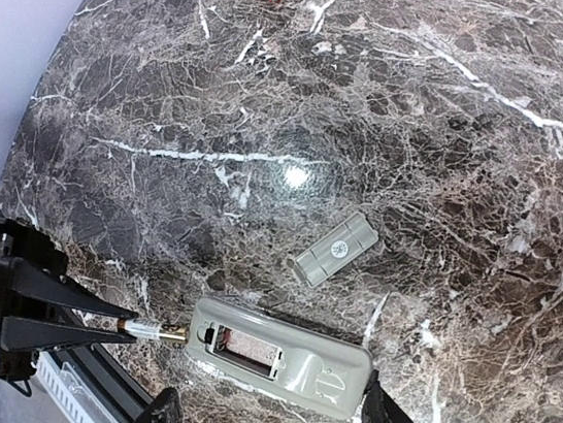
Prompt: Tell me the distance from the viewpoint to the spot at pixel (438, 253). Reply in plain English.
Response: Close to 8.0 inches.

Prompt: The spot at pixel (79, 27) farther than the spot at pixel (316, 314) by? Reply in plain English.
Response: The spot at pixel (79, 27) is 8.7 inches farther back.

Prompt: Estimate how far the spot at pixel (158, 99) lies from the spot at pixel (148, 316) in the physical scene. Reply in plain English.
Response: Looks like 8.2 inches.

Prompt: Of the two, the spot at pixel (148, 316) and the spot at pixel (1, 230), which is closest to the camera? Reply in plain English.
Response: Looks like the spot at pixel (1, 230).

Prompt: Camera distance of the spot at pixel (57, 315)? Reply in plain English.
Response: Looks like 8.3 inches.

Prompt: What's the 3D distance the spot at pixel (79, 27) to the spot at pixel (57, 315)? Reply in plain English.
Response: About 18.4 inches, straight-line.

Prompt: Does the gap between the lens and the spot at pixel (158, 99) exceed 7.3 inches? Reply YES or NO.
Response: YES

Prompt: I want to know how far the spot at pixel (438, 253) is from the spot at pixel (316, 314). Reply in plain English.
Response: It's about 3.5 inches.

